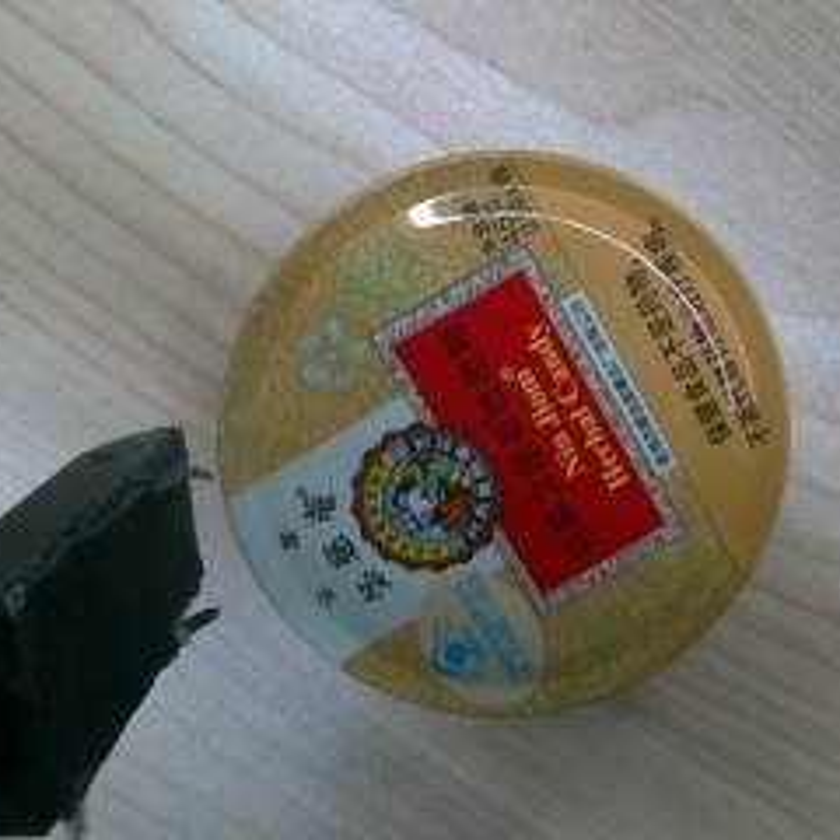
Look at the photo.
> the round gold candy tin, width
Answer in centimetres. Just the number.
6.8
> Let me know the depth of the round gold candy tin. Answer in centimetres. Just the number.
9.0
